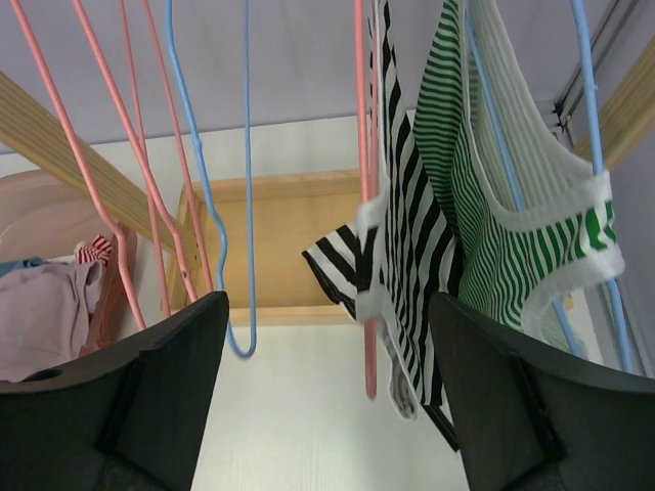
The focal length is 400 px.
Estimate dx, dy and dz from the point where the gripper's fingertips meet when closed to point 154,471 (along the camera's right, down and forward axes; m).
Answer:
(-0.037, 0.029, -0.062)

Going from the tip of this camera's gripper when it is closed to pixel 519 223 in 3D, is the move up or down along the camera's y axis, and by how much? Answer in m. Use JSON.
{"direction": "up", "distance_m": 0.035}

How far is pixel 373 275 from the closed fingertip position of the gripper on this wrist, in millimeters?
52

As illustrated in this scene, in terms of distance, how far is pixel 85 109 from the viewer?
0.723m

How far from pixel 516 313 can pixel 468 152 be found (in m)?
0.157

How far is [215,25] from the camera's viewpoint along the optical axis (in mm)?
573

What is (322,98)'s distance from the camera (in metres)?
0.713

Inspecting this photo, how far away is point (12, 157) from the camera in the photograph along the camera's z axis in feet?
2.713

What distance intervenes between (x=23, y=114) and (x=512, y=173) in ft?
1.281

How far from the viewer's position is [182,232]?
1.992 ft

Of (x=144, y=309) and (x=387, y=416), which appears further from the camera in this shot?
(x=144, y=309)

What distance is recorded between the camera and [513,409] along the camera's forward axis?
0.264 ft

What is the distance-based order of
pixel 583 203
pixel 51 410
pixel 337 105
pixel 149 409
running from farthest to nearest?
pixel 337 105, pixel 583 203, pixel 149 409, pixel 51 410

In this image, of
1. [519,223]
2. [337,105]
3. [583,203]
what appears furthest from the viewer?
[337,105]

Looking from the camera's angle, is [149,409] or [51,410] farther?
[149,409]

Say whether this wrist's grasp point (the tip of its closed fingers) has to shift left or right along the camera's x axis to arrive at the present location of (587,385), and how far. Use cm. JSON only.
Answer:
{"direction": "right", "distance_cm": 4.3}

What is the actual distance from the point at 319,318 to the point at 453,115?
12.38 inches

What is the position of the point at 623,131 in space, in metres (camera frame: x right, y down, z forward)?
(0.244, -0.099, 0.331)

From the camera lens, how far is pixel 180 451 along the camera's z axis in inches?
4.00

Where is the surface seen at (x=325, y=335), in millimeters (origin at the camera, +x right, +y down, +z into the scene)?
(-8, 125, 589)

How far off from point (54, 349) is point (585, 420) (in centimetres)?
65.3

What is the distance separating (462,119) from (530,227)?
17.1 cm

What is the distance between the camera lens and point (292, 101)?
0.717 meters

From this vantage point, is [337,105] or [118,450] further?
[337,105]

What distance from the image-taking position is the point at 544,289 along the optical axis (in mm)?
216

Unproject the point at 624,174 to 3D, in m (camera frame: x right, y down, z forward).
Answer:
(0.430, -0.111, 0.581)

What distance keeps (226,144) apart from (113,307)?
35.6cm
